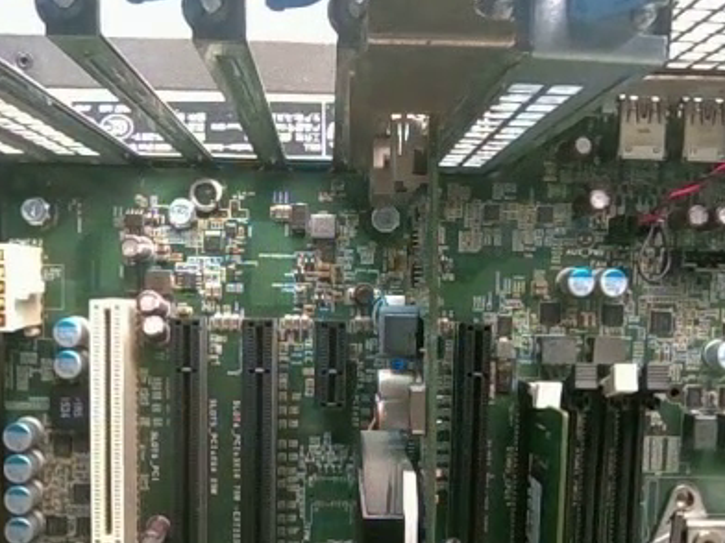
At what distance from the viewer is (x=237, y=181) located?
213 mm

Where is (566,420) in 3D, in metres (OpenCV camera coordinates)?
(0.054, 0.040, 0.190)

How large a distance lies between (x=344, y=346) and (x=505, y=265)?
5.3cm

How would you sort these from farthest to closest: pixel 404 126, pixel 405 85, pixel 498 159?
1. pixel 498 159
2. pixel 404 126
3. pixel 405 85

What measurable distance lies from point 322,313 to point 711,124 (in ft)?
0.392

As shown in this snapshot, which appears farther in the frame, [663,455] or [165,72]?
[663,455]

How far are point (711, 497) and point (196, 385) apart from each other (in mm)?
158

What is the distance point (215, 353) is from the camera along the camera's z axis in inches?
8.29

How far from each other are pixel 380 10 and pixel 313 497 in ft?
0.491

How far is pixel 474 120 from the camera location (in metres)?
0.145

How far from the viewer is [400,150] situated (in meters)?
0.166

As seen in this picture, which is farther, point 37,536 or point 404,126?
point 37,536

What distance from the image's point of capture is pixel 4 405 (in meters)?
0.206

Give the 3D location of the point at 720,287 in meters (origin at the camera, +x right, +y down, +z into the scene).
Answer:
(0.107, 0.005, 0.218)

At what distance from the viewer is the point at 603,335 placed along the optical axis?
0.705 ft

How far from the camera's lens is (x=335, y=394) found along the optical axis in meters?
0.210

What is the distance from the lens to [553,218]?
21.6cm

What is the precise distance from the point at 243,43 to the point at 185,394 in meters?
0.125

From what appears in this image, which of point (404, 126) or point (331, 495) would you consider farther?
point (331, 495)

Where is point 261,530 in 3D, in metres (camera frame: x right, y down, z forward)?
(-0.030, 0.077, 0.209)

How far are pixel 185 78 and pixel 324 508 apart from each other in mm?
133

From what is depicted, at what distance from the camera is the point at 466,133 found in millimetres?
162

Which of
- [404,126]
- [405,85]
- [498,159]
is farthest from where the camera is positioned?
[498,159]
